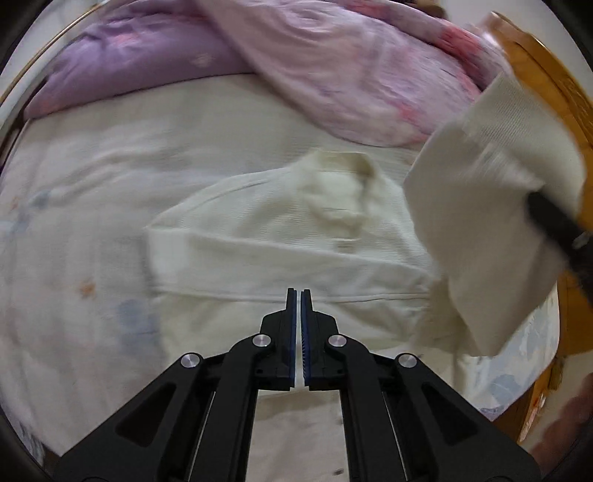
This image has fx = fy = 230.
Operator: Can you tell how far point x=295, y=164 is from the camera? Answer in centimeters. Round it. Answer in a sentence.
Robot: Point x=295, y=164 has a depth from the camera of 33 cm.
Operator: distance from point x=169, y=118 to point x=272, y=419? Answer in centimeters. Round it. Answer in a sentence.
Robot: As the crow flies, point x=169, y=118 to point x=272, y=419 is 50 cm.
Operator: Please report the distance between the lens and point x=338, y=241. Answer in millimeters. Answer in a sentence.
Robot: Point x=338, y=241 appears at a camera distance of 304 mm.
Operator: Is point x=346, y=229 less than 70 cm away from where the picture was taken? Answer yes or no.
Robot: yes
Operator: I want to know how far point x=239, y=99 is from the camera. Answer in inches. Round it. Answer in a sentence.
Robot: From where the picture was taken, point x=239, y=99 is about 14 in away.
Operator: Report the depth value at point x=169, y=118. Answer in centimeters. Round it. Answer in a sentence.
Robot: Point x=169, y=118 has a depth from the camera of 32 cm.
